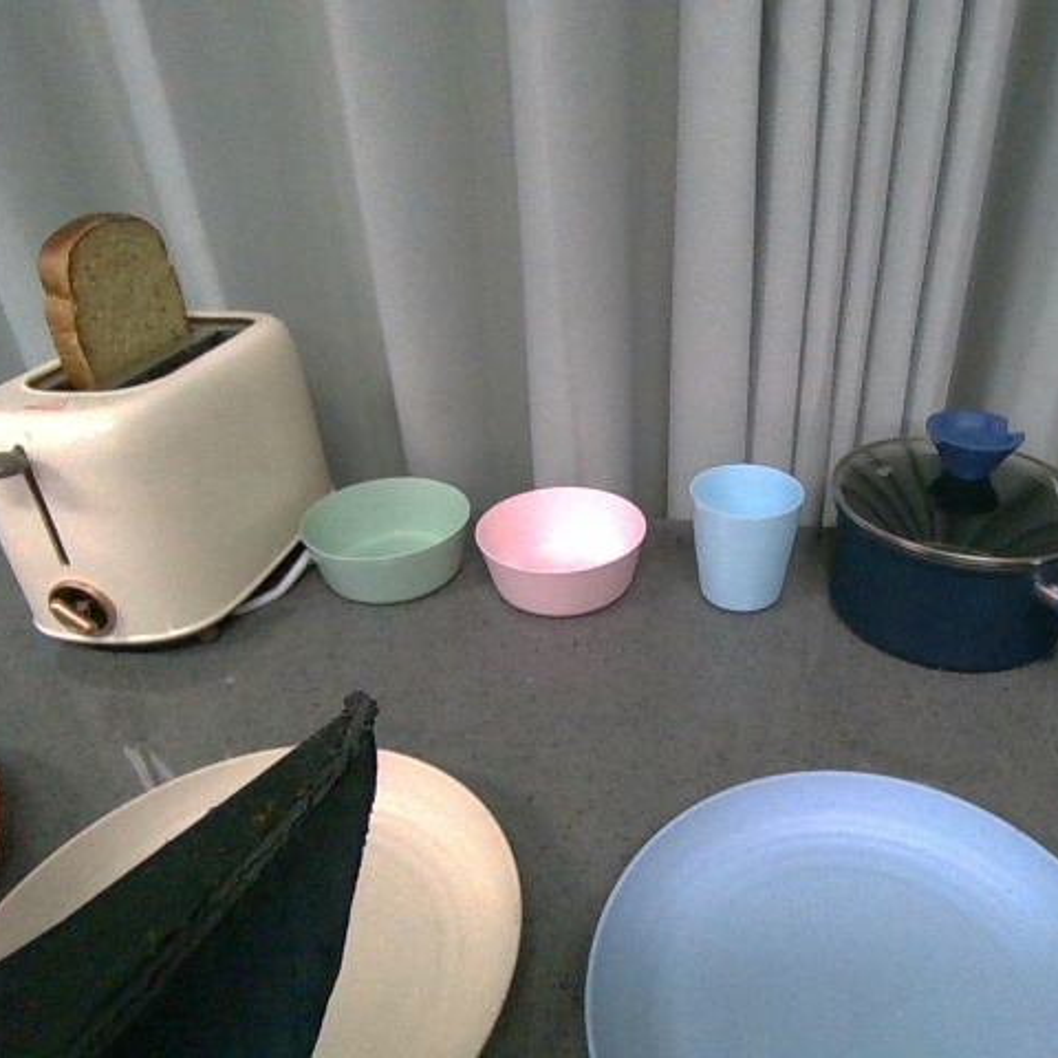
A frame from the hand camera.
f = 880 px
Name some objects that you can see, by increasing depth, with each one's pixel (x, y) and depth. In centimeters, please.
1. bread slice: [115, 300], 54.1 cm
2. light blue cup: [717, 499], 61.9 cm
3. pink bowl: [554, 552], 64.5 cm
4. green bowl: [389, 541], 65.6 cm

